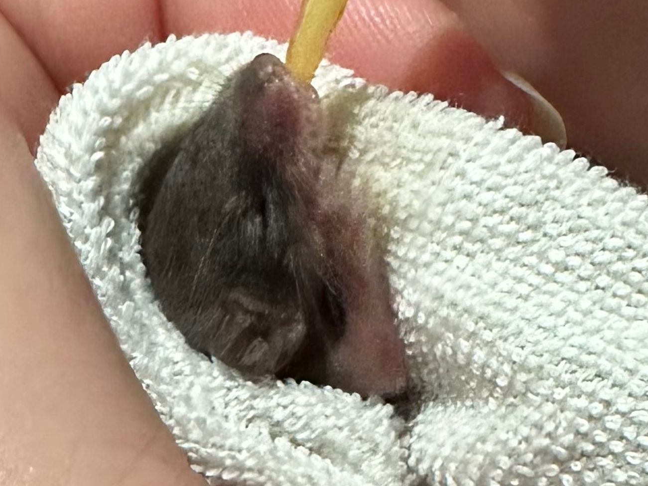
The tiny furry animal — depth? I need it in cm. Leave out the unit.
9.1
